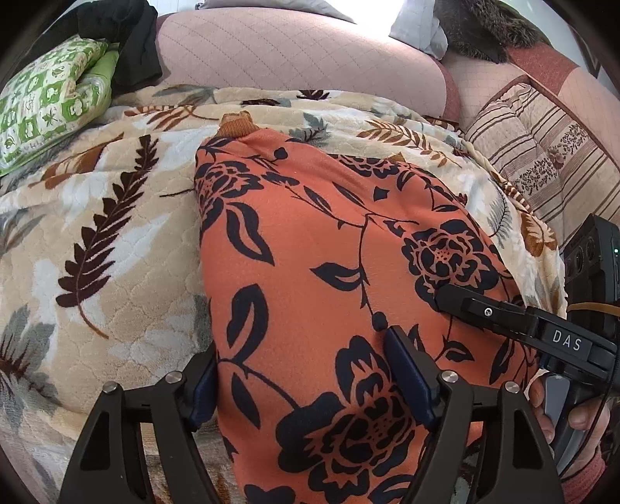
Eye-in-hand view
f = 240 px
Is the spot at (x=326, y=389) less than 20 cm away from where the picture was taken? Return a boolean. true
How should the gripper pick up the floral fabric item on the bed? Pinch a fold of the cloth gently and lift it slowly so it doesn't bunch up or slip.
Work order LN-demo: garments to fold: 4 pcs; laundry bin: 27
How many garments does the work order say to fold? 4 pcs
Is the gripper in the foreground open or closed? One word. Open
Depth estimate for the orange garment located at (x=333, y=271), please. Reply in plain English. The camera's distance to the orange garment located at (x=333, y=271) comes out to 11.0 cm.
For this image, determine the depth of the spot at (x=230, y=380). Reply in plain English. The scene depth at the spot at (x=230, y=380) is 7.6 cm.
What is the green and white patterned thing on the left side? It looks like a pillow or cushion with a green and white print.
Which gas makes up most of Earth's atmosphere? Nitrogen
